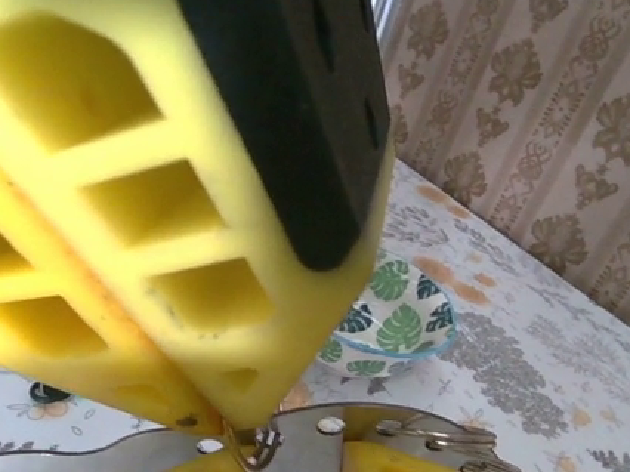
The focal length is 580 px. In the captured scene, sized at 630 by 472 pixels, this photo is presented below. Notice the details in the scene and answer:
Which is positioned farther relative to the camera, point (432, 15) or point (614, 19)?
point (432, 15)

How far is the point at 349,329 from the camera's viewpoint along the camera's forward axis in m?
0.414

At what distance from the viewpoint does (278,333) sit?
55 millimetres

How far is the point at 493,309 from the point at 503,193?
209 millimetres

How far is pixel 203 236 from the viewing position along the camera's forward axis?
0.153ft

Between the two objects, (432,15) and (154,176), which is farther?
(432,15)

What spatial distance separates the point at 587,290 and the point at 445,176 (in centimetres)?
22.3

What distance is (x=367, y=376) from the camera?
14.21 inches

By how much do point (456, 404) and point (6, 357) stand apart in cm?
37.4

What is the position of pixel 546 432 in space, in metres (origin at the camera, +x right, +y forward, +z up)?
(0.159, 0.396, -0.135)

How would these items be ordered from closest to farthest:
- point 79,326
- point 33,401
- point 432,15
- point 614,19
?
point 79,326 < point 33,401 < point 614,19 < point 432,15

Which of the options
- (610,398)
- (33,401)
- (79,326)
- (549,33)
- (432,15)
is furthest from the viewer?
(432,15)

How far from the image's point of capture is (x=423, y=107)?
76.0cm

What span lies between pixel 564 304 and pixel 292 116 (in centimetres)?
58.4

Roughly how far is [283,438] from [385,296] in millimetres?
342

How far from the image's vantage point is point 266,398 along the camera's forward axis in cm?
6.5

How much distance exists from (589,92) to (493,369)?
0.321m

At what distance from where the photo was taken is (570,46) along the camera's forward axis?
1.983 feet

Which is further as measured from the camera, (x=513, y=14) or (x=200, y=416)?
(x=513, y=14)

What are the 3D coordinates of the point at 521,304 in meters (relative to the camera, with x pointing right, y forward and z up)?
(0.191, 0.541, -0.064)

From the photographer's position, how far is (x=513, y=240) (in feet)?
2.207

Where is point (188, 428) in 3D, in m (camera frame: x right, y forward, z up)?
(-0.016, 0.073, -0.025)

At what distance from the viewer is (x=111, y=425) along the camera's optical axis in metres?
0.299
